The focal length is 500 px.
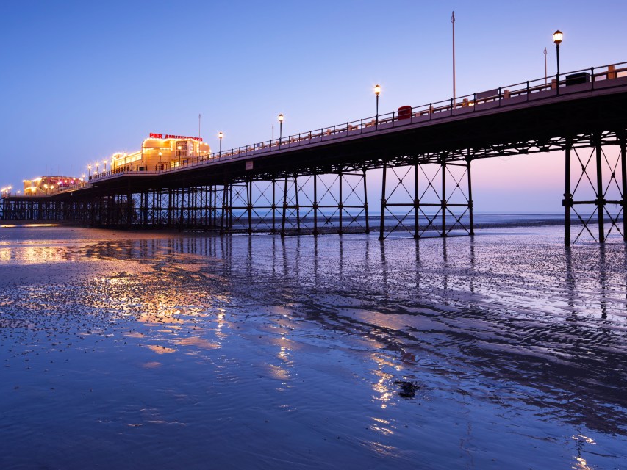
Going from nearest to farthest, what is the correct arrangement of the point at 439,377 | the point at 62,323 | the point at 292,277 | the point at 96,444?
the point at 96,444 → the point at 439,377 → the point at 62,323 → the point at 292,277

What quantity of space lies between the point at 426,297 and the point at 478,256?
11944 mm

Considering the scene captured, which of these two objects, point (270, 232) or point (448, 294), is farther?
point (270, 232)

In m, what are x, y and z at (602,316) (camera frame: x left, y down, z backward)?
(-5.69, 1.60, -9.94)

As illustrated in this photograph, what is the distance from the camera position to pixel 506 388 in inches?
233

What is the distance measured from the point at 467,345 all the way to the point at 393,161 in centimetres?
3485

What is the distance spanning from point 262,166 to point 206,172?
1224cm

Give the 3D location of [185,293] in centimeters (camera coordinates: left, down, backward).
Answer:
(344, 157, -1336)

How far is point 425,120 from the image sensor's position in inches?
1162

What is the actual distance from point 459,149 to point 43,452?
110 feet

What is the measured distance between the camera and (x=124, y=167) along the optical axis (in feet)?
238

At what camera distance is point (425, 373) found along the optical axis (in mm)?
6525

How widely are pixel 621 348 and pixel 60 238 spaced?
46582 mm

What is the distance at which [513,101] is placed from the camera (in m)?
25.2

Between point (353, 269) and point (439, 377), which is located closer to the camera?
point (439, 377)

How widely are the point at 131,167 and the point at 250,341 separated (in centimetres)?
6963

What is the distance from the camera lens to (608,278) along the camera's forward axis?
49.3 feet

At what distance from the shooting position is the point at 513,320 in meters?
9.69

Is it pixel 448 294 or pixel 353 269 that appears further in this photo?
pixel 353 269

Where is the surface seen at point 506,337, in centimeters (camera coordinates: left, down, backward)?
(-322, 171, -837)

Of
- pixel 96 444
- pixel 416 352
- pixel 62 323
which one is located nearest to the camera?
pixel 96 444

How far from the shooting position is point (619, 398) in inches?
218

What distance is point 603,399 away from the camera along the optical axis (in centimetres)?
552
